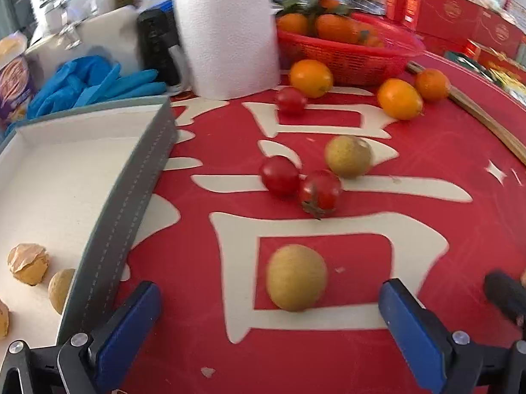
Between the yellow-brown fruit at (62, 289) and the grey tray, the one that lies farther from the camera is the grey tray.
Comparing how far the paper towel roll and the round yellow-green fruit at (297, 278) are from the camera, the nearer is the round yellow-green fruit.
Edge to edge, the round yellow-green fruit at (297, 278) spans 0.025 m.
